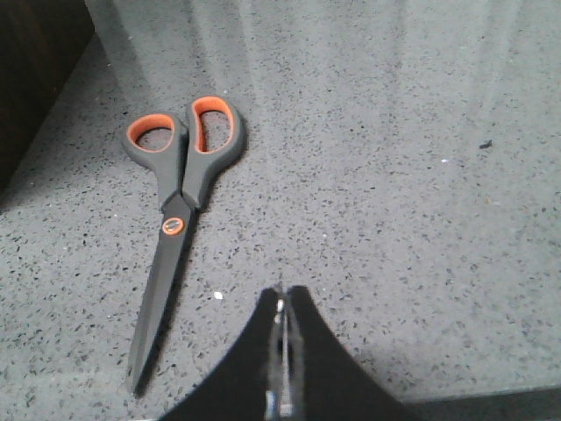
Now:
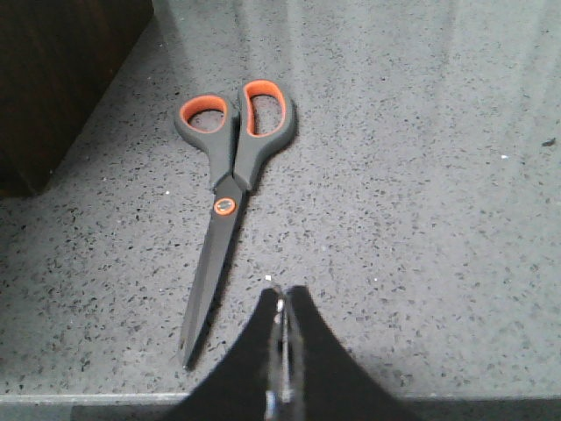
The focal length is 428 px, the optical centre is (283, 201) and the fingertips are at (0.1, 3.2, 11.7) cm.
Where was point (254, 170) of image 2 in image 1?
[203, 187]
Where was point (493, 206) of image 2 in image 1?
[435, 209]
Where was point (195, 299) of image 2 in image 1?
[144, 323]
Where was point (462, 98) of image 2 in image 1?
[404, 106]
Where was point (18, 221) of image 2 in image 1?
out of view
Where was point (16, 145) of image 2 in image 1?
out of view
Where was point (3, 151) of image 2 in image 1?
out of view
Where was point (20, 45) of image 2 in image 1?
out of view
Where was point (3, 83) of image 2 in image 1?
out of view
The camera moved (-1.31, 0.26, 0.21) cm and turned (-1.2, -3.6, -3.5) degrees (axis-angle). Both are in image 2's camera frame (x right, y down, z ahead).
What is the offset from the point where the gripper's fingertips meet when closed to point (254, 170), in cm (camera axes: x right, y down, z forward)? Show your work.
Match in image 1: (203, 187)
Lens distortion: small
Without the rotation = (203, 187) rotated by (1.2, 3.6, 3.5) degrees = (232, 174)
Shift in x = 232 - 254 = -22 px
Pixels from centre = 232 - 283 = -51 px
Depth = (focal length * move right - pixels from centre * move ahead) / shift = (428 * (-1.31) - (-51) * 0.21) / (-22) = (-560.68 - (-10.71)) / (-22) = -549.97 / (-22) = 25.0 cm
Right of the camera = (x - centre x) * depth / focal length = (254 - 283) * 25.0 / 428 = -1.7 cm
Down from the camera = (y - centre y) * depth / focal length = (170 - 201) * 25.0 / 428 = -1.8 cm
Offset = (right, down, depth) - fingertips = (-1.7, -1.8, 25.0) - (0.1, 3.2, 11.7) = (-1.8, -5.0, 13.3) cm
Would the fingertips close on that exact spot? no
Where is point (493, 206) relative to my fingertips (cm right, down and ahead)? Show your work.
Match in image 1: (435, 209)
Lens distortion: small
Without the rotation = (435, 209) rotated by (1.2, 3.6, 3.5) degrees = (465, 210)
Shift in x = 465 - 493 = -28 px
Pixels from centre = 465 - 283 = 182 px
Depth = (focal length * move right - pixels from centre * move ahead) / shift = (428 * (-1.31) - 182 * 0.21) / (-28) = (-560.68 - 38.22) / (-28) = -598.9 / (-28) = 21.4 cm
Right of the camera = (x - centre x) * depth / focal length = (493 - 283) * 21.4 / 428 = 10.5 cm
Down from the camera = (y - centre y) * depth / focal length = (206 - 201) * 21.4 / 428 = 0.2 cm
Offset = (right, down, depth) - fingertips = (10.5, 0.2, 21.4) - (0.1, 3.2, 11.7) = (10.4, -3.0, 9.7) cm
Would the fingertips close on that exact spot? no
